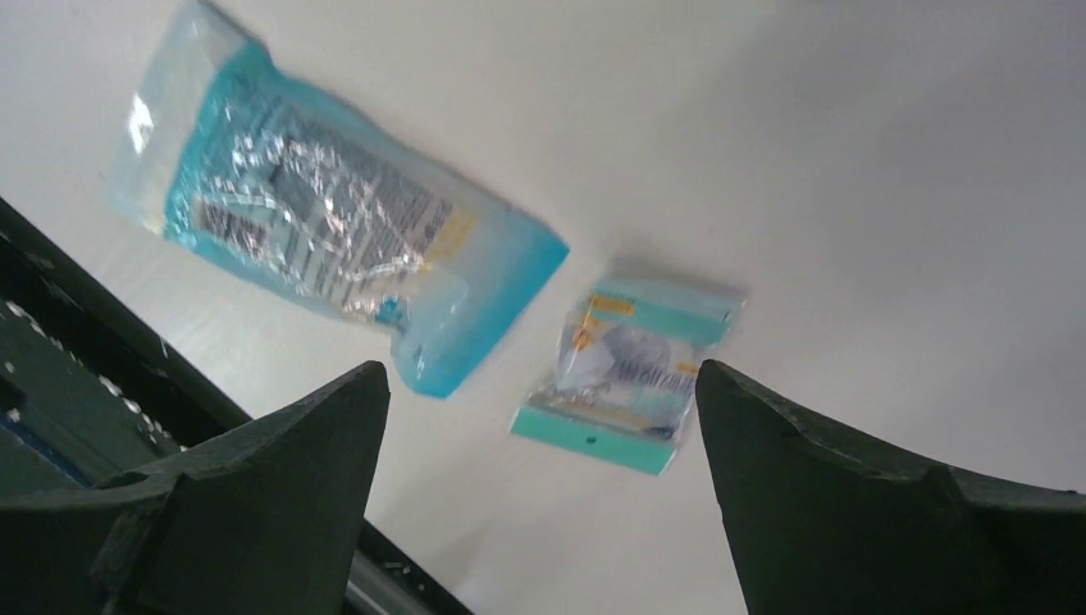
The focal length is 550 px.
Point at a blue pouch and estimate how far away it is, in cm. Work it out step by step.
Position in the image: (265, 178)
Edge pixels: (139, 91), (505, 331)
Span in pixels = √((505 - 139)² + (331 - 91)²) = 438 px
Physical span ≈ 17.4 cm
Distance = focal length · physical span / span in pixels = 550 · 17.4 / 438 = 21.8 cm
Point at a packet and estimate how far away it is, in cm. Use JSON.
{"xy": [643, 332], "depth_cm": 23.1}
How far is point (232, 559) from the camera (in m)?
0.07
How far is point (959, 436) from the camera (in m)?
0.26
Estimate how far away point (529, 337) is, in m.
0.25
